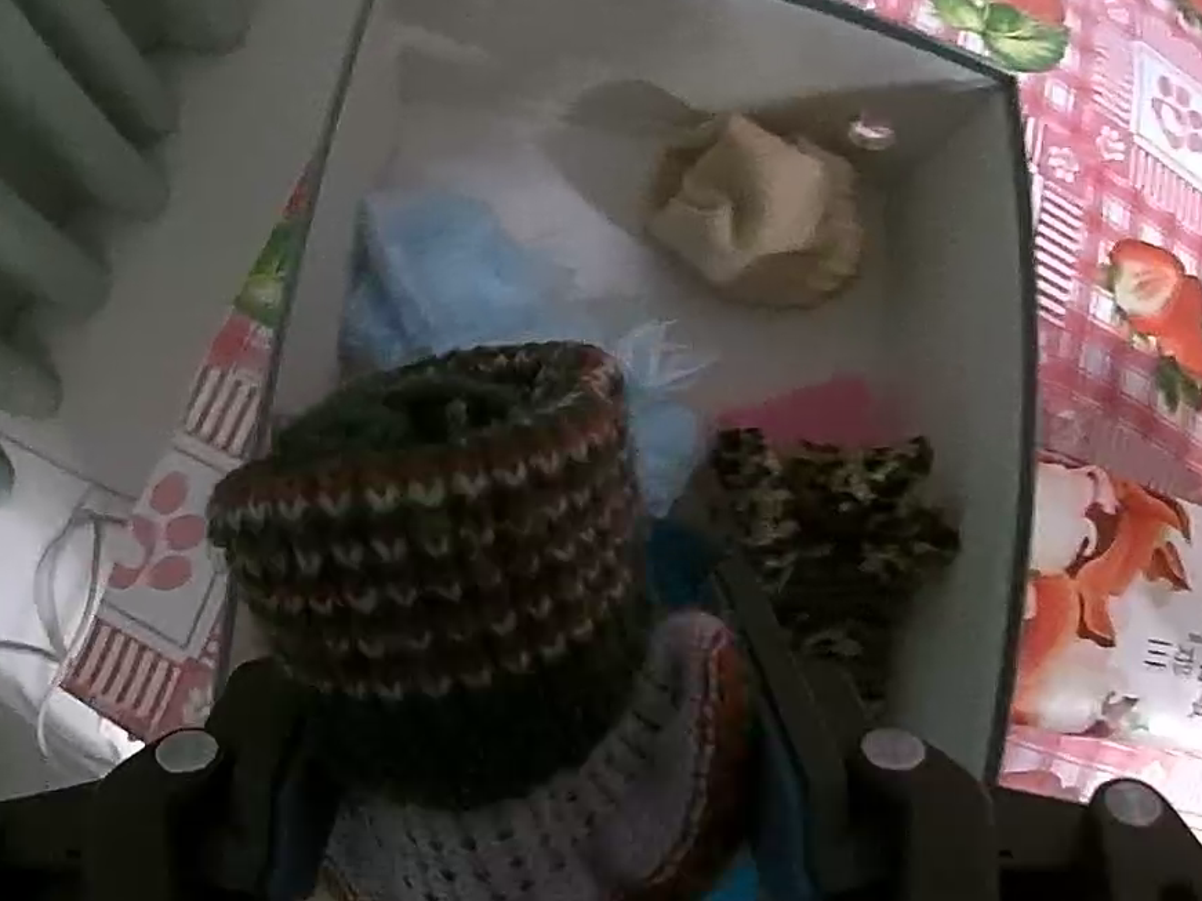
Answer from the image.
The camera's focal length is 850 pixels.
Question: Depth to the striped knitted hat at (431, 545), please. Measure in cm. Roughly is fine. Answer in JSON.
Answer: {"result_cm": 7}

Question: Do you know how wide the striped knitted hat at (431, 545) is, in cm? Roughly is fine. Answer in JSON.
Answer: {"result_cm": 4}

